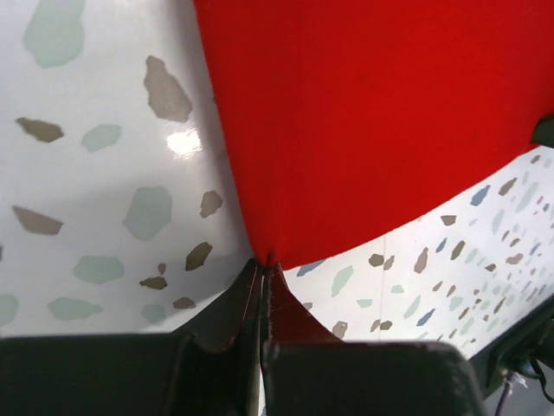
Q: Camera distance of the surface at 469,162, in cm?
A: The surface at 469,162 appears at a camera distance of 19.4 centimeters.
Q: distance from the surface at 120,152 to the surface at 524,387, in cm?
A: The surface at 524,387 lies at a distance from the surface at 120,152 of about 64.9 centimeters.
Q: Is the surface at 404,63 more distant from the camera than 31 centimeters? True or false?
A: False
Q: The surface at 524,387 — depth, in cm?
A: Seen from the camera, the surface at 524,387 lies at a depth of 50.9 centimeters.
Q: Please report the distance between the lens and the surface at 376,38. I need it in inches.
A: The estimated depth of the surface at 376,38 from the camera is 5.1 inches.
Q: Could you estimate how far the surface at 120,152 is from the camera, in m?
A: From the viewpoint of this photo, the surface at 120,152 is 0.105 meters away.
